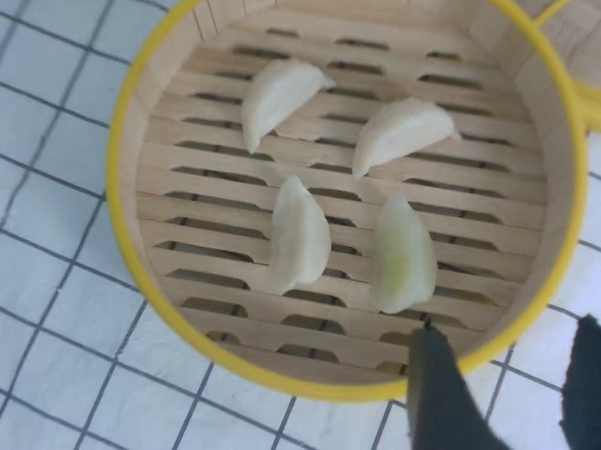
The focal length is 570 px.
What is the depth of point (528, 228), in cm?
27.9
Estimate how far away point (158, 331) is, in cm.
32.2
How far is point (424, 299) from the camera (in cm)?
27.8
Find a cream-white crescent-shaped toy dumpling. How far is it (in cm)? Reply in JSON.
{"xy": [289, 80], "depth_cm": 29.8}
